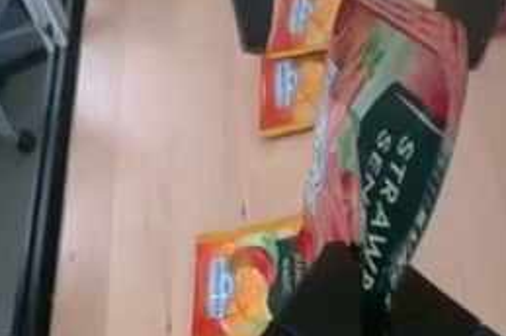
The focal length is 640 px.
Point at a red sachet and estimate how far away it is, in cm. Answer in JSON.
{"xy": [395, 77], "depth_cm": 9.5}
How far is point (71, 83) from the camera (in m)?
0.49
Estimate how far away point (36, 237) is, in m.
0.43
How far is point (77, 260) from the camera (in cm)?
40.4
